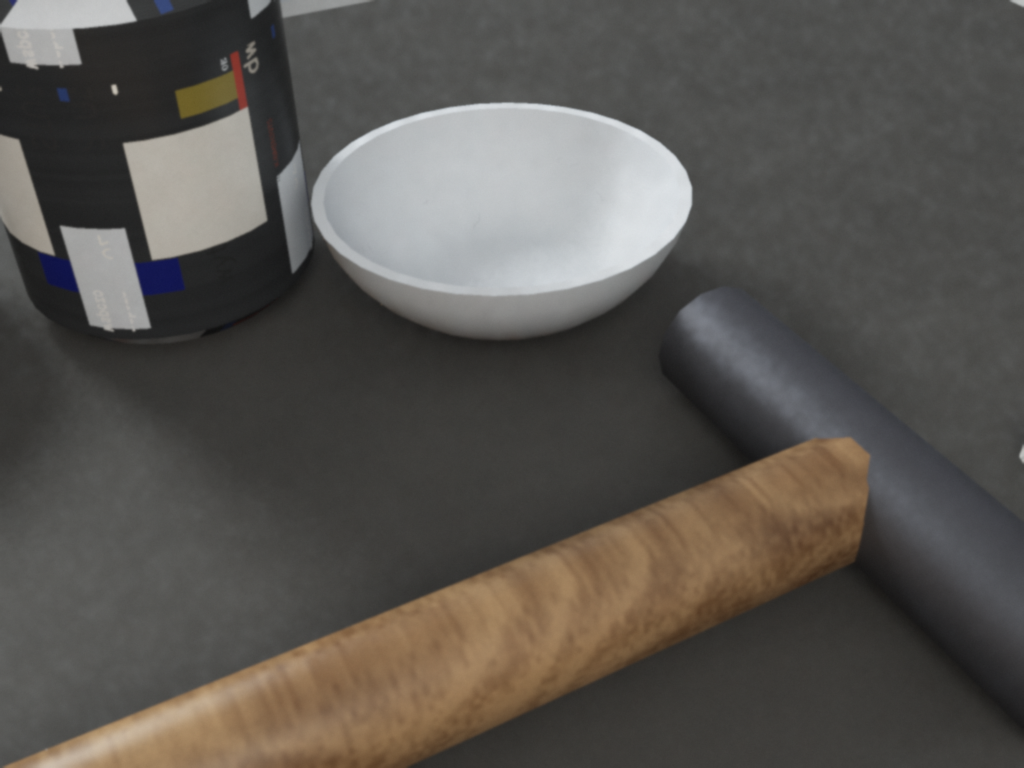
> Is the camera more than 6 inches away from the bowl at (x=502, y=216)? (yes/no)
yes
> camera to the surface at (x=501, y=397) distance pls
Answer in inches. Just the number.
10.8
> What depth does the camera see the surface at (x=1013, y=618) at? Answer in inches. Just the number.
7.6
> I'd like the distance from the camera to the surface at (x=733, y=252). Answer in inches. Just the number.
12.6
> Not the pixel distance, the real one: how far is the bowl at (x=502, y=216) from the surface at (x=677, y=618)? Answer in inches. Just the number.
6.1
> Can you estimate how far the surface at (x=91, y=194) is from the surface at (x=501, y=397)? Answer in inches. Just the number.
4.0
